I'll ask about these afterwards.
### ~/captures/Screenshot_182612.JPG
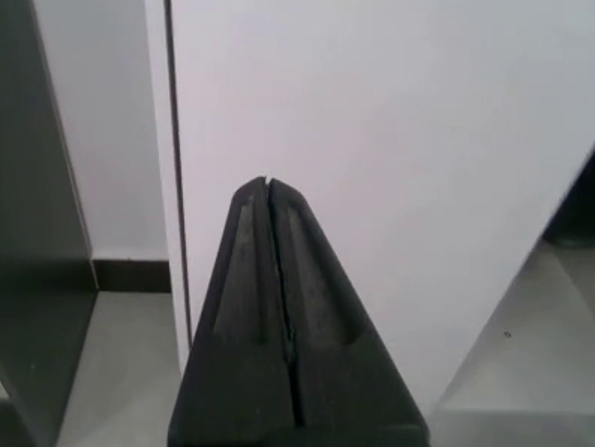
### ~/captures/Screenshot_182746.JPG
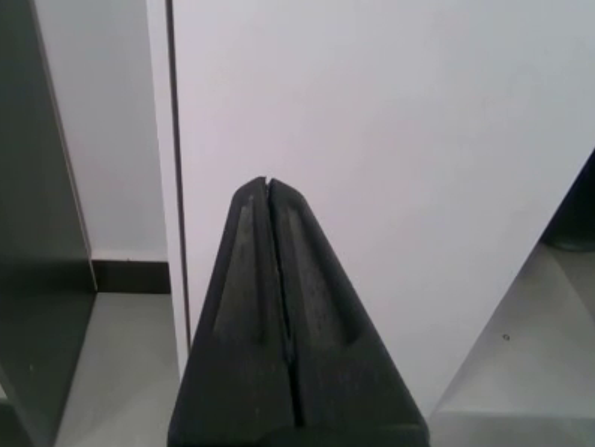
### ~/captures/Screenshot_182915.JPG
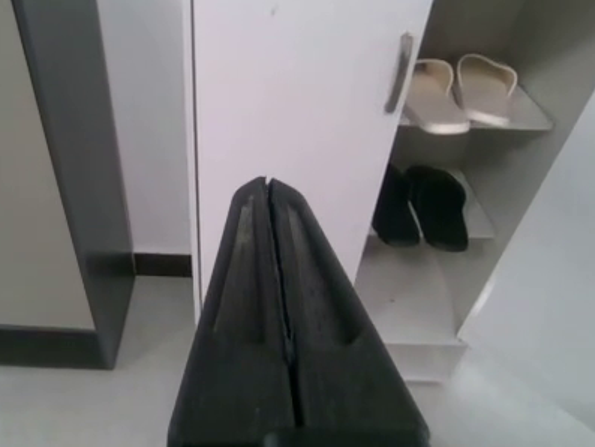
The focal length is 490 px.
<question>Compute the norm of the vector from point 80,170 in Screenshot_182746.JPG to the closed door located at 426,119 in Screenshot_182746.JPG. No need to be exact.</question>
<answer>About 0.45 metres.</answer>
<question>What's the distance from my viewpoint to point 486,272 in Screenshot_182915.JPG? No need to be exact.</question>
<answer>About 0.82 metres.</answer>
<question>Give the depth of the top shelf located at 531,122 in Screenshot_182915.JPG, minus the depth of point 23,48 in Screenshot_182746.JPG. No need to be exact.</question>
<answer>0.24 metres.</answer>
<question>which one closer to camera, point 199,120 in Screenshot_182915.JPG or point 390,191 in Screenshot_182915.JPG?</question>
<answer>Point 199,120 in Screenshot_182915.JPG.</answer>
